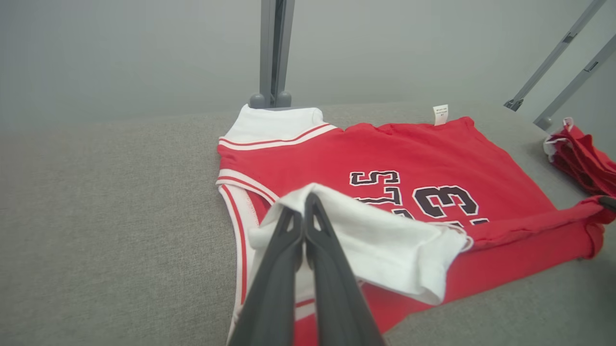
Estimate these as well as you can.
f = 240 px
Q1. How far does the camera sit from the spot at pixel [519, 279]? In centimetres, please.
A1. 23.2 centimetres or so.

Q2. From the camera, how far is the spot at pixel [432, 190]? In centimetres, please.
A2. Approximately 28.2 centimetres.

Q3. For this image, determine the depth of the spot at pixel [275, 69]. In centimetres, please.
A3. It's about 62.1 centimetres away.

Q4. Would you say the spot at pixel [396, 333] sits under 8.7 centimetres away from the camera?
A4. No

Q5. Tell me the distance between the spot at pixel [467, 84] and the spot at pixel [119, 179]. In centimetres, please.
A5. Straight line: 105.2 centimetres.

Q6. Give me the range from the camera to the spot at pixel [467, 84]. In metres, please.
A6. I'd estimate 0.851 metres.

